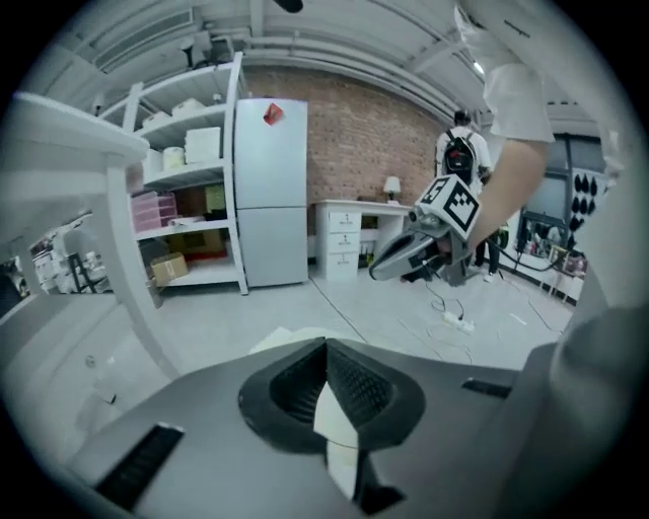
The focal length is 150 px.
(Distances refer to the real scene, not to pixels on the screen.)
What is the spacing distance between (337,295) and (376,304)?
325mm

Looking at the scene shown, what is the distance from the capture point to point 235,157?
2.885 feet

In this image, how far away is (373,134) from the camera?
63.92 inches

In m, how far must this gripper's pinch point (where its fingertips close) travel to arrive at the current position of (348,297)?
1.143

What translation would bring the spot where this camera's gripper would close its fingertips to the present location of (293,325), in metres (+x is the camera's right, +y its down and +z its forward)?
(-0.190, 0.347, 0.798)

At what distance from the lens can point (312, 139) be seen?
4.879 ft

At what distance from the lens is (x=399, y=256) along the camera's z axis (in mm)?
205

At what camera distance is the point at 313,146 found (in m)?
1.522

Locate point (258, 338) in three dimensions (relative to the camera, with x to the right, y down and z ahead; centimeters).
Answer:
(-37.4, 44.2, 79.6)

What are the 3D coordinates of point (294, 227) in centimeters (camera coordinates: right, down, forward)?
(-22.3, -27.2, 118.3)

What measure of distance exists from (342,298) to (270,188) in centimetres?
101.2

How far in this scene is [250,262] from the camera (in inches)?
46.38

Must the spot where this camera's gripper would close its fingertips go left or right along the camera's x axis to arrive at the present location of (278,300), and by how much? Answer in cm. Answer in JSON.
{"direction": "left", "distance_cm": 35.7}

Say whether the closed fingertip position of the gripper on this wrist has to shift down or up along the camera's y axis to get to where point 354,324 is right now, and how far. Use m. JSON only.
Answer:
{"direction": "down", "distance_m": 0.345}

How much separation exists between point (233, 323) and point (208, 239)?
3.388 ft

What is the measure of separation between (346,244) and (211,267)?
4.264ft

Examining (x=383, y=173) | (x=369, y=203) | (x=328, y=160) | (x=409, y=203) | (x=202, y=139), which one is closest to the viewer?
(x=202, y=139)

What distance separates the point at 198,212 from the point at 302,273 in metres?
1.367

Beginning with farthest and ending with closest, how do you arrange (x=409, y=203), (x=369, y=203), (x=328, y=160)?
(x=409, y=203)
(x=328, y=160)
(x=369, y=203)

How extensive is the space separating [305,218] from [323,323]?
0.794 meters

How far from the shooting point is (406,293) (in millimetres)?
1256

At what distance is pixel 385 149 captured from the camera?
1.733 metres

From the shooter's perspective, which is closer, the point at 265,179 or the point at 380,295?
the point at 265,179

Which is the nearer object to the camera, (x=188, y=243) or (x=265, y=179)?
(x=265, y=179)

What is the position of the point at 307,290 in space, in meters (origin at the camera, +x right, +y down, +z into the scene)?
(-0.130, 0.249, 1.314)

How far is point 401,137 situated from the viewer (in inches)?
67.60

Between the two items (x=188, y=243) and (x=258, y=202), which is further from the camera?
(x=188, y=243)
